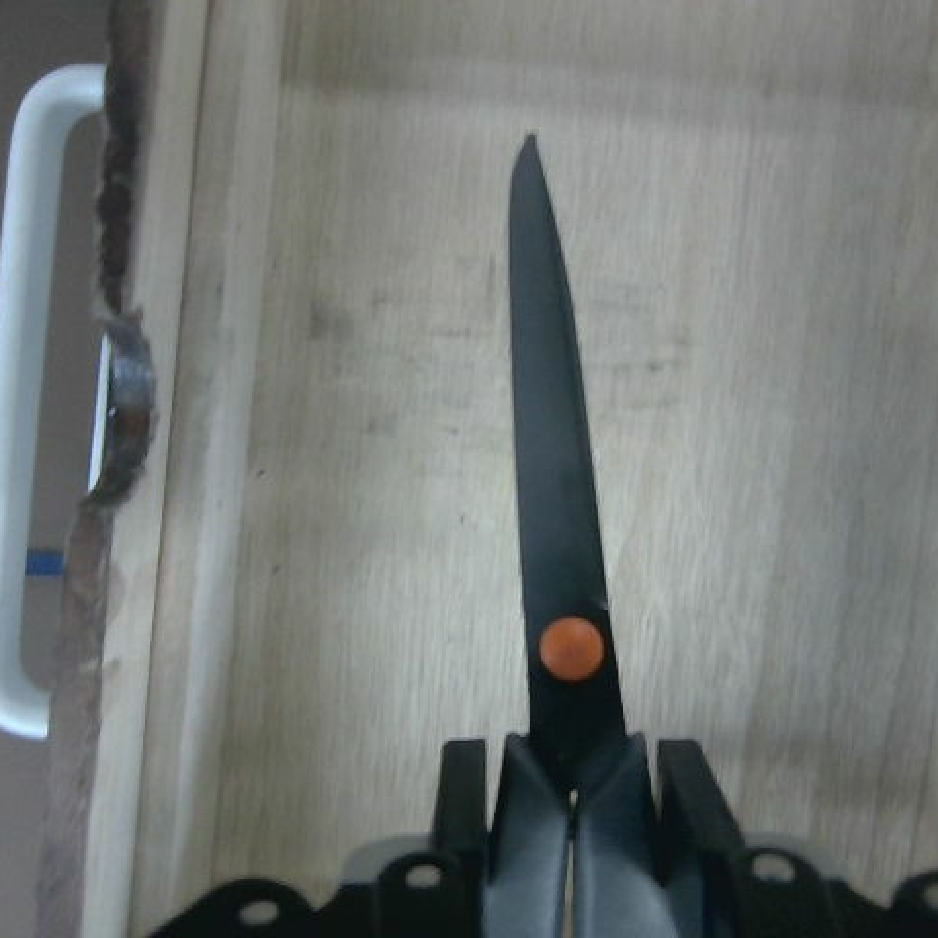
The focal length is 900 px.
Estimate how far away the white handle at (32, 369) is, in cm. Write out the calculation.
Actual size ≈ 16.4 cm
Endpoints: (2, 727), (59, 69)
Size in pixels = √((59 - 2)² + (727 - 69)²) = 660 px
Distance from the camera = focal length × actual size / size in pixels = 900 × 16.4 / 660 = 22.4 cm
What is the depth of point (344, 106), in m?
0.260
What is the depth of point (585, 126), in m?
0.262
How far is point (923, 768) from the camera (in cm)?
27.2
